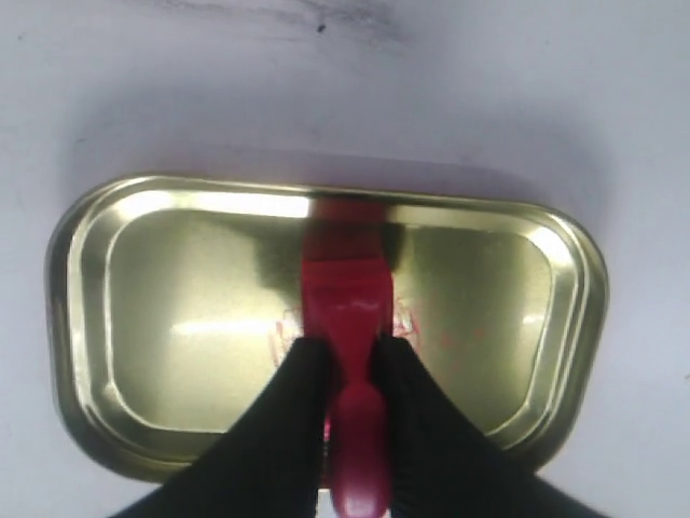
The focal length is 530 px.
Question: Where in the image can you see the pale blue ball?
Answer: I don't see any pale blue ball in this image.

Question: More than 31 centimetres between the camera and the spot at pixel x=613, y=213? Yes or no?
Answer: No

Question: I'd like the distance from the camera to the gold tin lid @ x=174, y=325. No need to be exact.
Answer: It's about 14 centimetres away.

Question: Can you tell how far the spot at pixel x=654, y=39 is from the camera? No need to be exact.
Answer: The spot at pixel x=654, y=39 sits about 12 centimetres away.

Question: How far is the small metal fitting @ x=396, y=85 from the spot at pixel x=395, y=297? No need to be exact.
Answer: The camera can't see the small metal fitting from here.

